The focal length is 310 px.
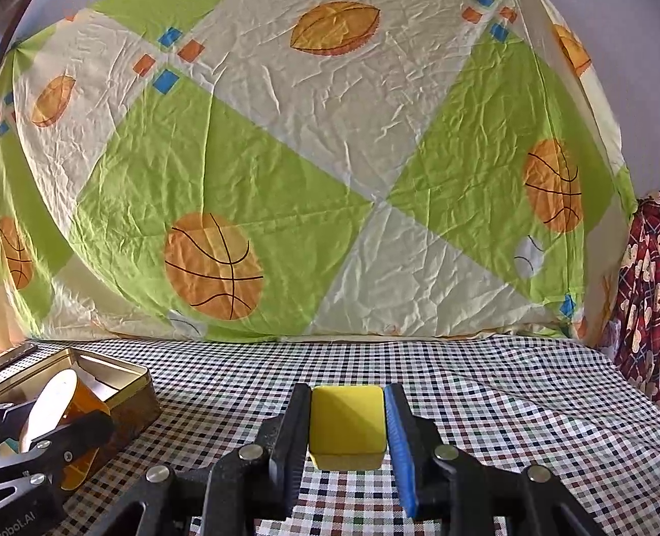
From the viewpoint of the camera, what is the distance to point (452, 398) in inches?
11.67

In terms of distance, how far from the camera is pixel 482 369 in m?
0.346

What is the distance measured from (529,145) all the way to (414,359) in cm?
38.6

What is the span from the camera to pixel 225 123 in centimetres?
39.5

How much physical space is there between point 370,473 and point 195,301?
34.3 centimetres

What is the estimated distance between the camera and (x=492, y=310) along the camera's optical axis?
43.1cm

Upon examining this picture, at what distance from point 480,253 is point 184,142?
1.513 ft

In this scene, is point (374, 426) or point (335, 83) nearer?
point (374, 426)

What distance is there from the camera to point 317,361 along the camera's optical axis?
40.4cm

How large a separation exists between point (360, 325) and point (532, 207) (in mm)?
331

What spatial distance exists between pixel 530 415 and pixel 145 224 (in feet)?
1.819

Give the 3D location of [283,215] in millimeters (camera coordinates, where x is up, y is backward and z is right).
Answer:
(71, -415, -63)

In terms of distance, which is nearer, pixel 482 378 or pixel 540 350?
pixel 482 378

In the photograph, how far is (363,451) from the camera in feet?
0.306

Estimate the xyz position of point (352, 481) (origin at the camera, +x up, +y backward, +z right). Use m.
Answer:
(-0.157, -0.190, 0.015)

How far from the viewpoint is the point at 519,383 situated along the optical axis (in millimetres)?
307

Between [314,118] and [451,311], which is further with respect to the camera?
[451,311]

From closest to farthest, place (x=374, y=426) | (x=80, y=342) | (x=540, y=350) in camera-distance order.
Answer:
(x=374, y=426), (x=540, y=350), (x=80, y=342)

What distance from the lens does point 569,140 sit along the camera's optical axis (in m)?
0.390

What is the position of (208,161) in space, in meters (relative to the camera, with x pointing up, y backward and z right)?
(0.155, -0.401, -0.171)

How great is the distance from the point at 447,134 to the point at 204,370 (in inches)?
18.53

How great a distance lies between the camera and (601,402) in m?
0.232

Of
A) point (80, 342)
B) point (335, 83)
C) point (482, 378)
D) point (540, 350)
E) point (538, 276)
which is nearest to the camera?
point (482, 378)
